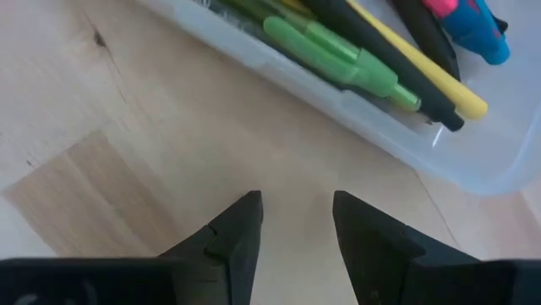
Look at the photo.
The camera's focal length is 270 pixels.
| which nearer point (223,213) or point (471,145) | point (223,213) |
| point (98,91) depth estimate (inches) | 3.4 |
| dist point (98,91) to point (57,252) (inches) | 2.1 |
